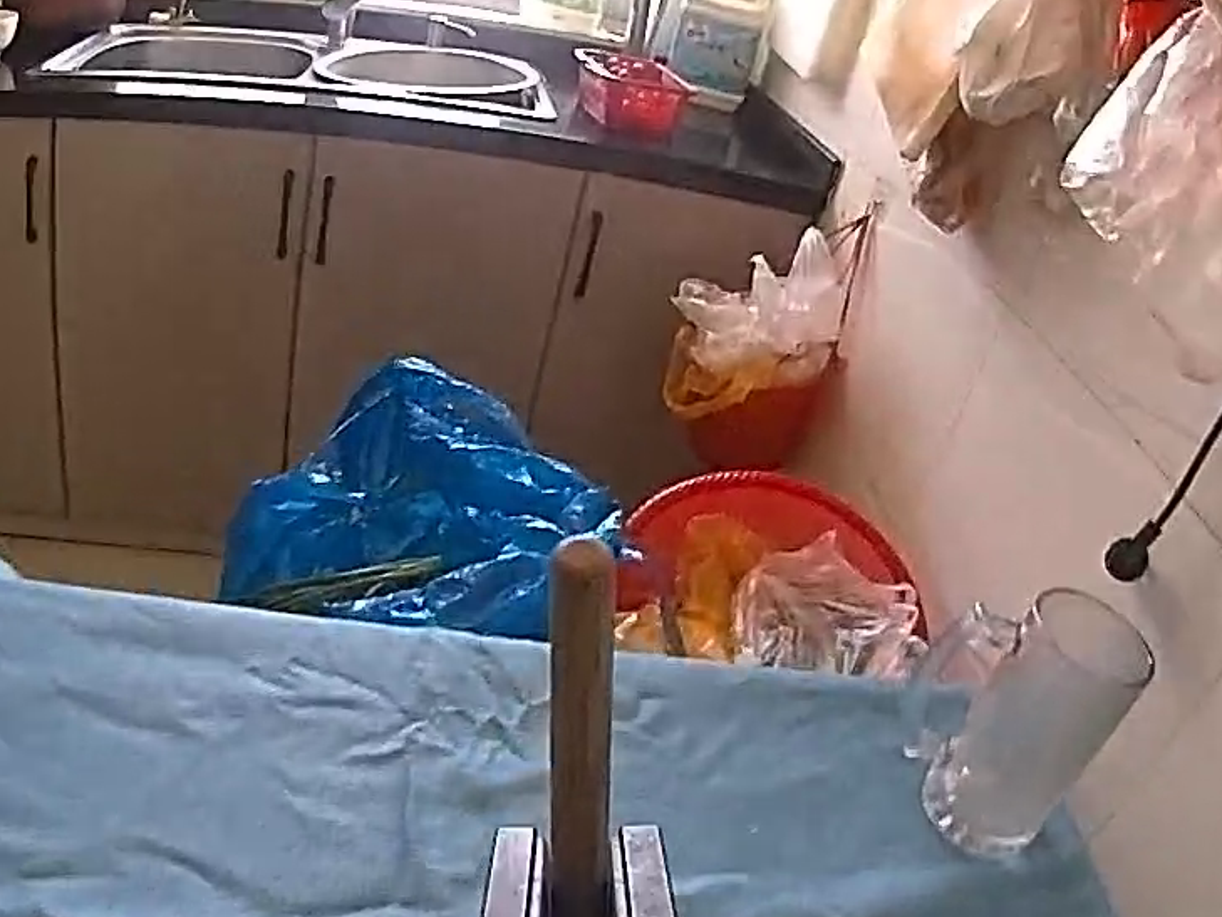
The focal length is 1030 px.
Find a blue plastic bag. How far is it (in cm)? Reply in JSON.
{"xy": [423, 468], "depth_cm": 93.4}
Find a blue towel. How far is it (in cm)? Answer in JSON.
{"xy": [144, 854], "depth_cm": 45.0}
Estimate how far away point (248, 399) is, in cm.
148.1
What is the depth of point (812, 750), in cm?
61.8
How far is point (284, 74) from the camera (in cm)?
134.5
